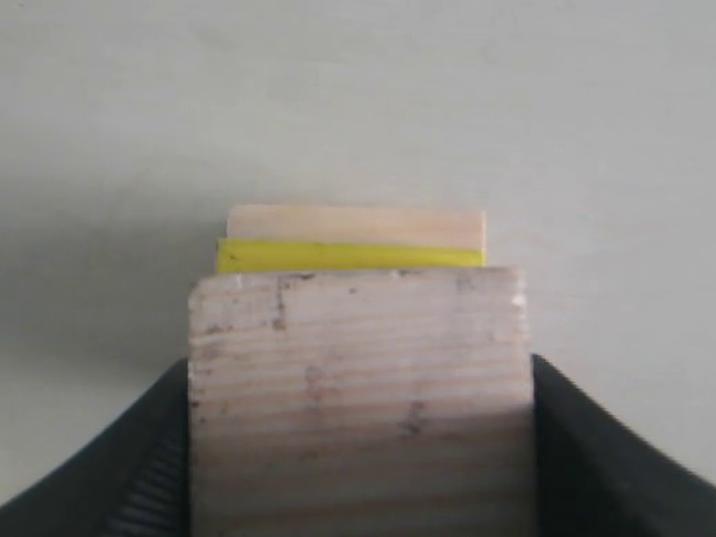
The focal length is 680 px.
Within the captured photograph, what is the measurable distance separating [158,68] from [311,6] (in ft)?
0.239

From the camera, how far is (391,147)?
293mm

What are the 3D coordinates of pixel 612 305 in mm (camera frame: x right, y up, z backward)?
(106, -15, -290)

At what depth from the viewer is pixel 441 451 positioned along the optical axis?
0.088 m

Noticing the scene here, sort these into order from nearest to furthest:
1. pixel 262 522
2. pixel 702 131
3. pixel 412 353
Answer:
pixel 262 522, pixel 412 353, pixel 702 131

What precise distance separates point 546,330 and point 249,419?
0.215 meters

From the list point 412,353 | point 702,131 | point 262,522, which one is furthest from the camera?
point 702,131

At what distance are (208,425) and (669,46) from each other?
26.7 cm

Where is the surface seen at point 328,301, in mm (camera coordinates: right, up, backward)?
(-4, -5, -101)

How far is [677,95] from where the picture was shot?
286mm

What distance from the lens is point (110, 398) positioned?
303mm

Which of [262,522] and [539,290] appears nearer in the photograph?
[262,522]

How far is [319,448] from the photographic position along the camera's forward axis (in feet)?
0.285

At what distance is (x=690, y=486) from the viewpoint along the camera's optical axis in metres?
0.077

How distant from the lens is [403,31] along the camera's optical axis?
292 mm

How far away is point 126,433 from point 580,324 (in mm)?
234

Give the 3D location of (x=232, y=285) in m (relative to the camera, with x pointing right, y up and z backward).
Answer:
(-0.018, -0.002, -0.100)

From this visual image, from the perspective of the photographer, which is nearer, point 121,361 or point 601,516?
point 601,516

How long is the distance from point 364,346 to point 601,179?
0.220 meters

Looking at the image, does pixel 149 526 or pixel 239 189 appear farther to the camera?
pixel 239 189

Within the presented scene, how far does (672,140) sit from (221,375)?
25.0cm

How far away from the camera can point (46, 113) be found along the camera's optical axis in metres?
0.300

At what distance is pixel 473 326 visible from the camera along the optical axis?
0.331ft
